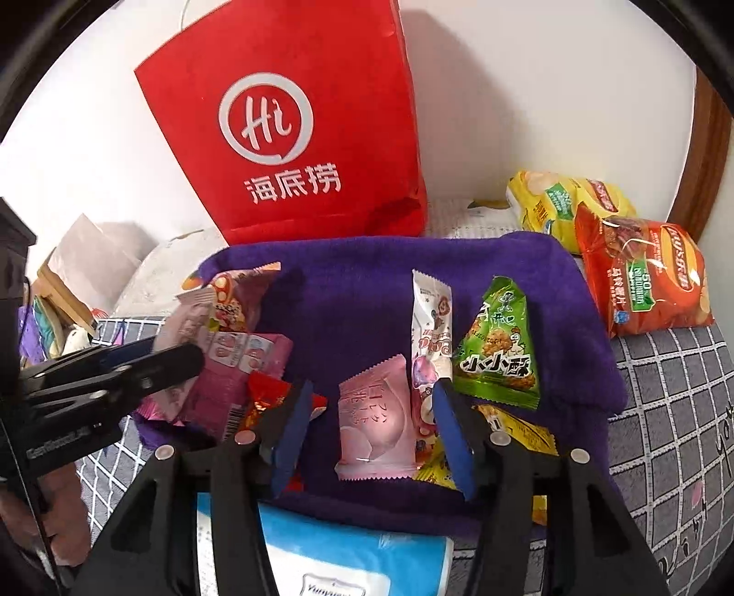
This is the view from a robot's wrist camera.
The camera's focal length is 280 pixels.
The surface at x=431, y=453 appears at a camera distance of 0.145 m.
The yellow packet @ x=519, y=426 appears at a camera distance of 0.116 m.
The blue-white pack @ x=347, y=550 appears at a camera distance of 0.085 m.
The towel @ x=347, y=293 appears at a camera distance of 0.245 m.
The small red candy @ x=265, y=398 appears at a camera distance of 0.164 m.
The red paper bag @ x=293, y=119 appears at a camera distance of 0.171 m.
